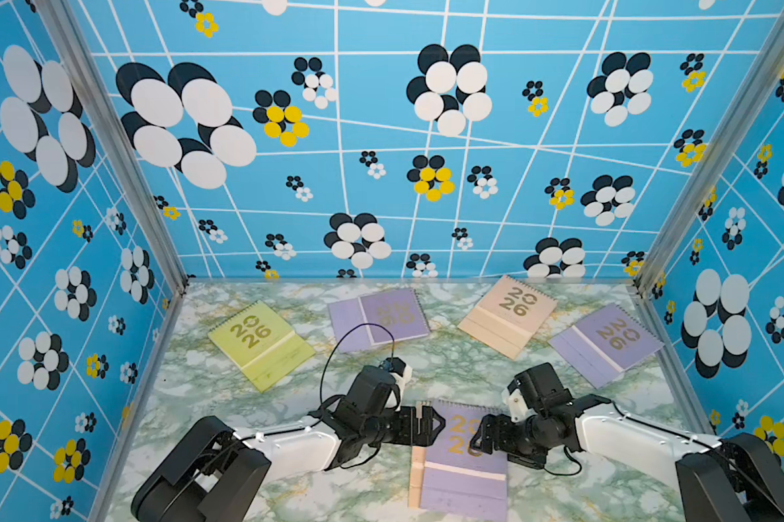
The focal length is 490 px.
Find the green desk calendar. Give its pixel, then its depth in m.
(263, 346), 1.094 m
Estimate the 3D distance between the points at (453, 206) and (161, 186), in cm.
64.1
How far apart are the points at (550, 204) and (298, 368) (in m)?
0.673
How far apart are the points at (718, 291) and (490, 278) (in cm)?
48.1
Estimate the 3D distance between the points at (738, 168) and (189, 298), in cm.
121.7
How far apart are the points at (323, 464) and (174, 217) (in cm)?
75.6
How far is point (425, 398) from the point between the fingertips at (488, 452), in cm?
17.2
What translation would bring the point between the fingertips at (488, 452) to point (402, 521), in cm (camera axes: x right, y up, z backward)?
-16.5, -10.6, 5.6
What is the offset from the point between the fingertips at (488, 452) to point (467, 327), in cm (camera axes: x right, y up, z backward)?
0.0, 23.6, -22.3
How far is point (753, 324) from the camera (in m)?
0.912
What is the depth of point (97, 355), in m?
0.938
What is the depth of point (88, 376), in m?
0.905
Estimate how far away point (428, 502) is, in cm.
86.8
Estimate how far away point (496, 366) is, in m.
1.072
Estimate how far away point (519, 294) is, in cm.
118.6
